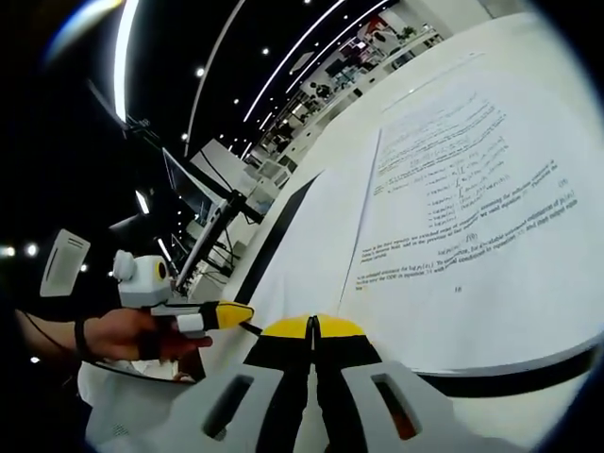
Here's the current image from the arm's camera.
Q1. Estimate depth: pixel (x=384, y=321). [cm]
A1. Approximately 8.6 cm.

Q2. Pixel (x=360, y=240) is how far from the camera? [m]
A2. It's roughly 0.147 m from the lens.

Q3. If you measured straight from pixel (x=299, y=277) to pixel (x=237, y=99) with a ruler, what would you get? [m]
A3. Just about 5.355 m.

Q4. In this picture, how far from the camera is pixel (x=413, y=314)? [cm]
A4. 7.5 cm from the camera.

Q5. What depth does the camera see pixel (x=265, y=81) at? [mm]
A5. I'd estimate 4138 mm.

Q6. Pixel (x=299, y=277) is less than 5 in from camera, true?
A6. No

